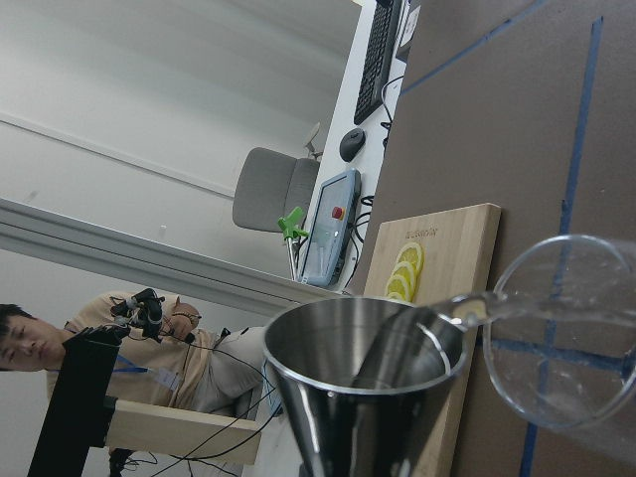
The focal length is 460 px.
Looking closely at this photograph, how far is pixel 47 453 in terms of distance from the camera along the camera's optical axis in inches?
43.63

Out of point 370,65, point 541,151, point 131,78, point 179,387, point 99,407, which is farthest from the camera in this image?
point 131,78

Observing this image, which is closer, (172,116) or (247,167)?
(247,167)

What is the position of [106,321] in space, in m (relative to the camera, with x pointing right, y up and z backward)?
(-0.822, -0.313, -1.794)

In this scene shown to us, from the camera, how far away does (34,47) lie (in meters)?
2.38

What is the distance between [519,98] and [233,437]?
1.12 m

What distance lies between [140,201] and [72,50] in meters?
0.87

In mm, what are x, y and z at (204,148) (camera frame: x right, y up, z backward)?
(-652, 527, -2637)

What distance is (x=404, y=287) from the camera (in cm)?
56.4

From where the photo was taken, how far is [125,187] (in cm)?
247.2

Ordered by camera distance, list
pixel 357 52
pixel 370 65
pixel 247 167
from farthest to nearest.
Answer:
pixel 247 167
pixel 357 52
pixel 370 65

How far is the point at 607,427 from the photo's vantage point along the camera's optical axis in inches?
12.55

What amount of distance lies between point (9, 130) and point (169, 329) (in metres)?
1.63

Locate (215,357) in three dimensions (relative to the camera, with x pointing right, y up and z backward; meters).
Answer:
(-0.367, -0.414, -1.643)

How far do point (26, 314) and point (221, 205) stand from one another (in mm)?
1280

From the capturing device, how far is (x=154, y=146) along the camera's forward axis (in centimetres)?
253.9

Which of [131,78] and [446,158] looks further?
[131,78]

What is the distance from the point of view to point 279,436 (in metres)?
1.17

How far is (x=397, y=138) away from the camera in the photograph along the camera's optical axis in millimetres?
777

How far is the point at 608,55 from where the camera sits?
412mm

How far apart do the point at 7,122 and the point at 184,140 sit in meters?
0.85

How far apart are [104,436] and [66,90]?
1947mm

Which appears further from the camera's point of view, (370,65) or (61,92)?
(61,92)
